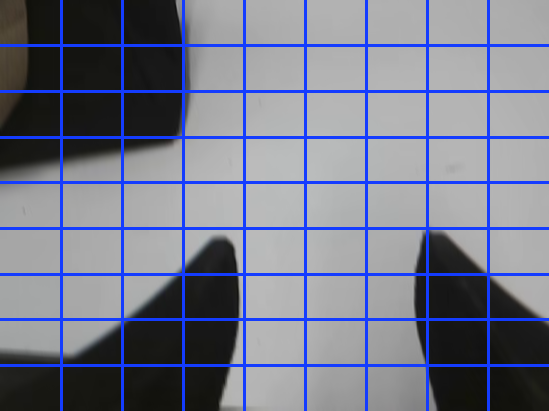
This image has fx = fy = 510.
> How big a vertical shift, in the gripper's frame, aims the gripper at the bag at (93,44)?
Just 6 millimetres up.
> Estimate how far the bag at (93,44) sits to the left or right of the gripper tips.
It's 158 millimetres to the left.
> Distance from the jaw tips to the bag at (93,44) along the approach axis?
About 264 millimetres.
